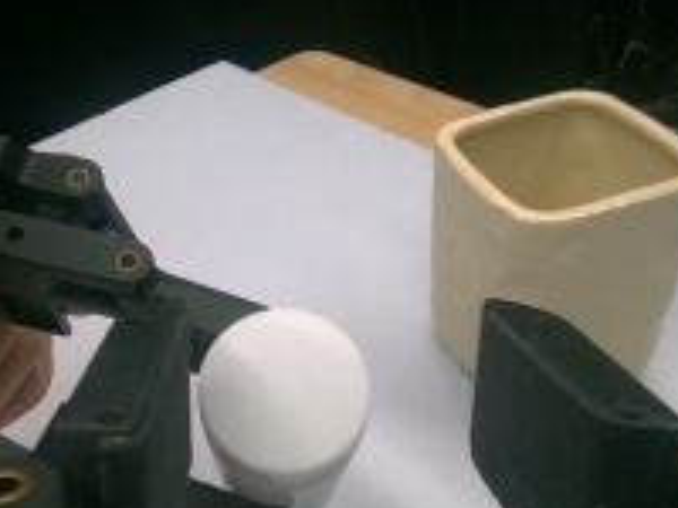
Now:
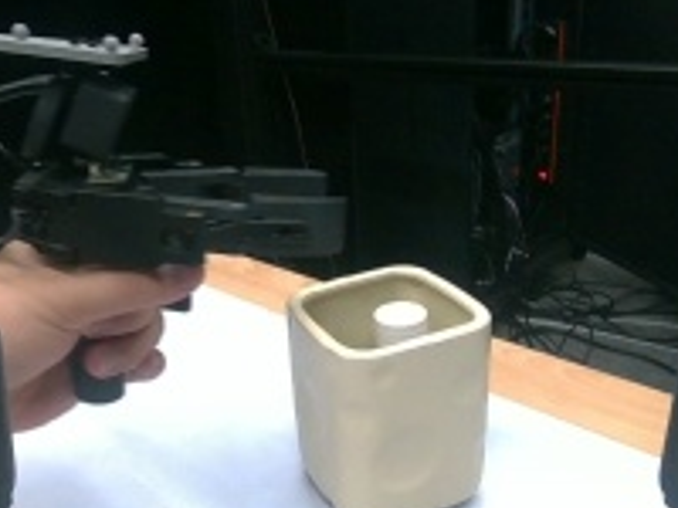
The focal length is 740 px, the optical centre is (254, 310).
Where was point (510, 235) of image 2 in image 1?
[632, 25]
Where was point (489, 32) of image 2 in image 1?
out of view
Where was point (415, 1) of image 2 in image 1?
out of view
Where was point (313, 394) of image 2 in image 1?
[464, 254]
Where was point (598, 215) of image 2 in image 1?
out of view
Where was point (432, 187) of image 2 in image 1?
out of view
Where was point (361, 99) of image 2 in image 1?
out of view
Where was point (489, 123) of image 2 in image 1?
out of view
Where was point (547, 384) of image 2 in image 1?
out of view
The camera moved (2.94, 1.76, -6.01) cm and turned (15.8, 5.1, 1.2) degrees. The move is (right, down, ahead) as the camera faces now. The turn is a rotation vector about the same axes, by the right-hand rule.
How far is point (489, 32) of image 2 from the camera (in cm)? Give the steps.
Same point in image 1: out of view, so can't triangulate
Depth ≈ 191.1 cm
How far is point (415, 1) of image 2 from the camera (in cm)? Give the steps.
Same point in image 1: out of view, so can't triangulate
Depth ≈ 144.8 cm
